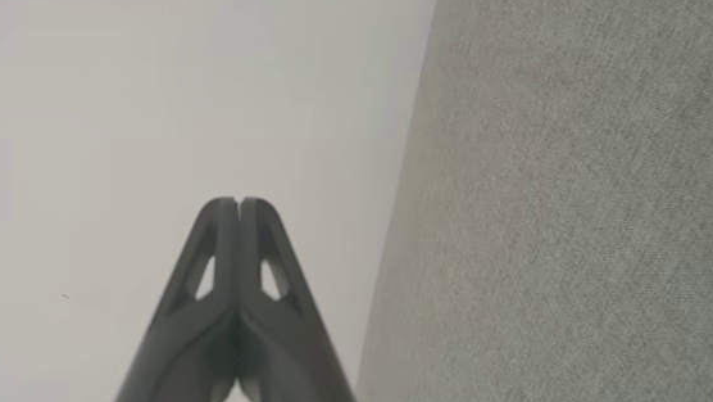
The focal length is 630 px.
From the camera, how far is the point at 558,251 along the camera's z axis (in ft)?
0.805

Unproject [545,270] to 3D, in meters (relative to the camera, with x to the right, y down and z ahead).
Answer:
(0.067, 0.024, 0.253)

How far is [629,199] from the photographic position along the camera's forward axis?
8.17 inches

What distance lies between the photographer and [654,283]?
201 mm

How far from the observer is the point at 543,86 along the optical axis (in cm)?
24.7

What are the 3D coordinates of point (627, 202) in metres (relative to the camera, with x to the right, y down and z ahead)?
(0.079, -0.001, 0.207)

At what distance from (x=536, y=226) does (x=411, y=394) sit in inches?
7.80

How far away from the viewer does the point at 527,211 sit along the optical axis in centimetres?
26.2

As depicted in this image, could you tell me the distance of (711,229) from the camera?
0.179 meters

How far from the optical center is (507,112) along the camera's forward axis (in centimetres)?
27.6

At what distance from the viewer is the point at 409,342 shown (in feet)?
1.366

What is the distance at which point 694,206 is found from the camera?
0.600 feet

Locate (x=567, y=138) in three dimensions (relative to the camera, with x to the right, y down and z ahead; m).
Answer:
(0.071, -0.022, 0.234)
